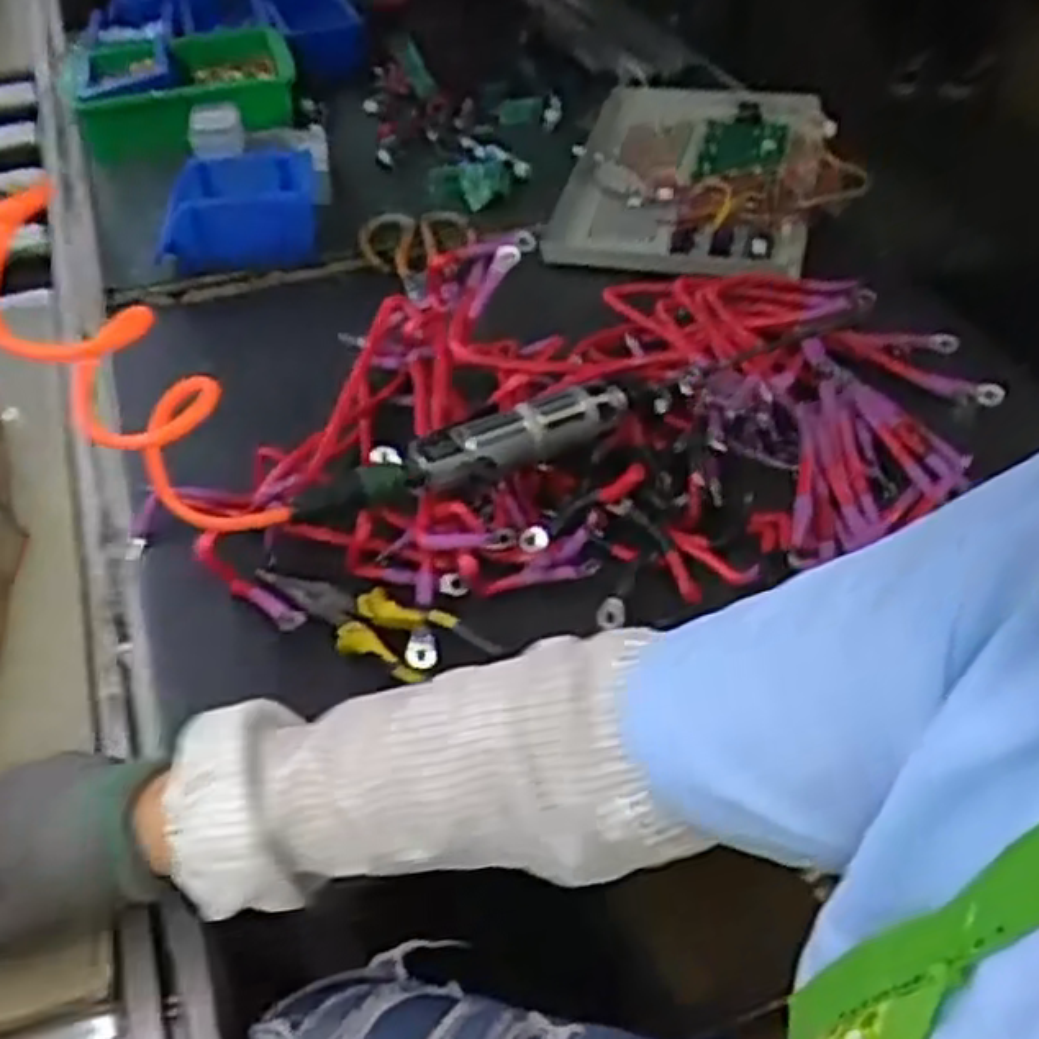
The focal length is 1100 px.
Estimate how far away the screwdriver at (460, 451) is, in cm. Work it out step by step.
Edge pixels: (293, 516), (676, 383)
Physical span parallel to the image plane ≈ 27.2 cm
Span in the image = sqrt((676 - 293)^2 + (516 - 383)^2) = 405 px
Depth = focal length * physical span / span in the image = 1100 * 27.2 / 405 = 73.9 cm
